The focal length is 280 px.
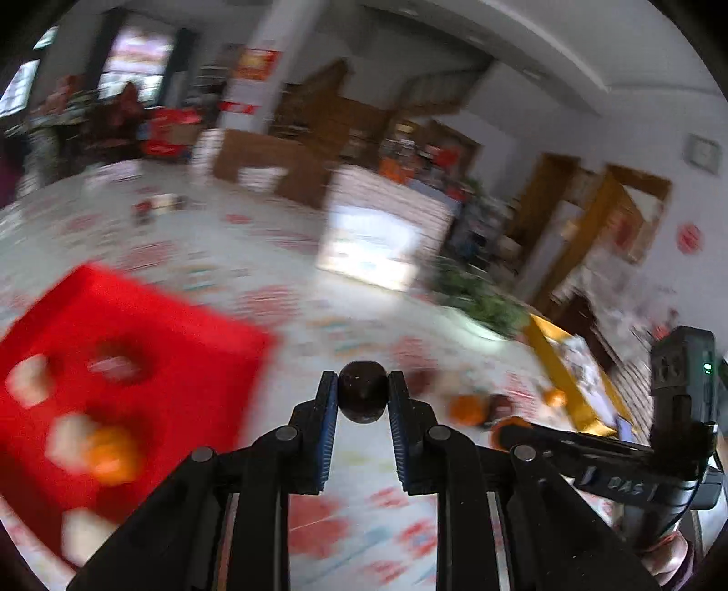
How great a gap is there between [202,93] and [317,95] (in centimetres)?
201.1

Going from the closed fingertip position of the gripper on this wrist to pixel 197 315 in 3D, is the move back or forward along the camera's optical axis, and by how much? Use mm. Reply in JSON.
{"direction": "forward", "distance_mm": 78}

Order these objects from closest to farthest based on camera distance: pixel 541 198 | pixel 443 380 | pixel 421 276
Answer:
1. pixel 443 380
2. pixel 421 276
3. pixel 541 198

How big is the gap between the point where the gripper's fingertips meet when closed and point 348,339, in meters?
0.18

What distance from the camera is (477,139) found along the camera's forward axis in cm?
384.8

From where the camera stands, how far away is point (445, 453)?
0.07 meters

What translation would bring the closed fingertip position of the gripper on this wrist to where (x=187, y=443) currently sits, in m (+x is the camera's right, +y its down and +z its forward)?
(-0.118, 0.057, 0.014)

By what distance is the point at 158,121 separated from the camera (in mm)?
1577

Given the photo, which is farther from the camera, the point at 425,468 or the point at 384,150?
the point at 384,150

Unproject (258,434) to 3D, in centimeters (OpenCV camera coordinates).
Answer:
(-7.6, 9.3, 17.9)

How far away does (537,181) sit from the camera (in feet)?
10.04

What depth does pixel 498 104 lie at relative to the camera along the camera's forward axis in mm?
3183

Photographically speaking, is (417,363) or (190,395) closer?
(190,395)

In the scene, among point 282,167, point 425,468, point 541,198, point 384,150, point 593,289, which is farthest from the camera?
point 541,198

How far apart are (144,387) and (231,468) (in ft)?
0.52

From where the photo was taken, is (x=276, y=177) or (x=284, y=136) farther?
(x=284, y=136)

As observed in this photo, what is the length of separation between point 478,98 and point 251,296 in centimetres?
489.9

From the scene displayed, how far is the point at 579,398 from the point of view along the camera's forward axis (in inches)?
13.39

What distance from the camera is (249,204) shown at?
0.54m

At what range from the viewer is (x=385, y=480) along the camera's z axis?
0.608 ft

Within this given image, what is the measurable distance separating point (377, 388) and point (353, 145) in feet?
11.77

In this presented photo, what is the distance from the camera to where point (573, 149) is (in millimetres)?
2320

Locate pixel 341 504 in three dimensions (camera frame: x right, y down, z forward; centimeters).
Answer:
(-1.5, 13.7, 15.7)

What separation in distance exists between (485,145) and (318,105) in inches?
110.36

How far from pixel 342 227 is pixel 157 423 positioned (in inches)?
13.96

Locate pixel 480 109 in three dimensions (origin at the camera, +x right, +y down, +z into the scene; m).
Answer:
(1.937, -3.250, 3.469)

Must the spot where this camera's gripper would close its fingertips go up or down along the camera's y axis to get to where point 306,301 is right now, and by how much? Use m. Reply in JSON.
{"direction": "up", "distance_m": 0.041}
